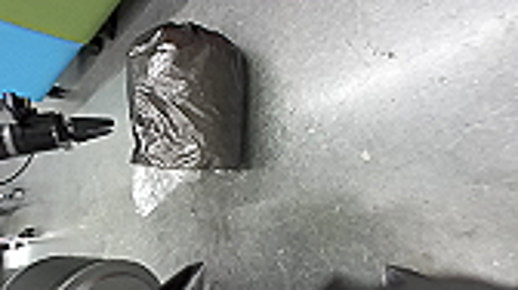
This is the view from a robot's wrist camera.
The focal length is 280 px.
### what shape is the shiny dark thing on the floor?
It's roughly a rounded block, with a wrinkled surface.

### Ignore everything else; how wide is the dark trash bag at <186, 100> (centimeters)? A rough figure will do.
roughly 23 cm

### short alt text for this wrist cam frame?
Dark plastic-wrapped bundle on grey floor

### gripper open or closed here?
It looks open, with a wide gap between the two tips at the bottom edge.

